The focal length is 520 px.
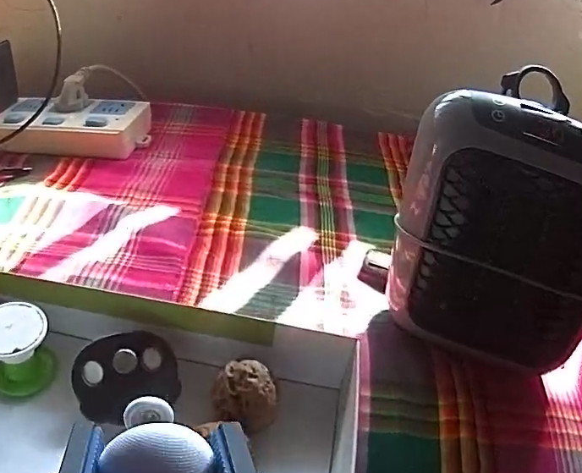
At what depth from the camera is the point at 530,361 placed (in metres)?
0.247

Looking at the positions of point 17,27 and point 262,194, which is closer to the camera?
point 262,194

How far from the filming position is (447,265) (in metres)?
0.241

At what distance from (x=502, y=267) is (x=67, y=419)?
209 mm

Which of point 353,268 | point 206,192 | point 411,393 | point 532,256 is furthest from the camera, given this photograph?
point 206,192

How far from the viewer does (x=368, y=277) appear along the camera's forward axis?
316 millimetres

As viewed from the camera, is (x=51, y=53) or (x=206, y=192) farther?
(x=51, y=53)

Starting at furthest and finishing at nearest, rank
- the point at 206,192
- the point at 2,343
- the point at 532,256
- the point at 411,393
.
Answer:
the point at 206,192
the point at 411,393
the point at 532,256
the point at 2,343

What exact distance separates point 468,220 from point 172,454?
0.176 m

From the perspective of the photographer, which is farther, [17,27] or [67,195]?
[17,27]

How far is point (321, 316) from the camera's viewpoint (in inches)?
11.12

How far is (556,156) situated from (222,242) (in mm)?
205

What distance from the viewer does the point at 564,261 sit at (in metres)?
0.219

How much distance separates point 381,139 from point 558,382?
0.299 m

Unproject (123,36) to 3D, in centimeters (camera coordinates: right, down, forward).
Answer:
(-16.9, -22.2, 51.9)

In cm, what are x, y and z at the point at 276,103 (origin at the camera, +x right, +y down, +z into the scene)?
(-1.1, -14.1, 54.6)

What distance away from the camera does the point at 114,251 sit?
0.999 feet

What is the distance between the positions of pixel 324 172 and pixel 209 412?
0.257 m

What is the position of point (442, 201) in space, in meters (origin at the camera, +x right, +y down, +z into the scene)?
(0.070, -0.017, 0.230)

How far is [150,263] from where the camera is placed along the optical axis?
0.299 meters

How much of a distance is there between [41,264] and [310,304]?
16.0 centimetres

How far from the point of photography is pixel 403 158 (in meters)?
0.475

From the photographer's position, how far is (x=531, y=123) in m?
0.209
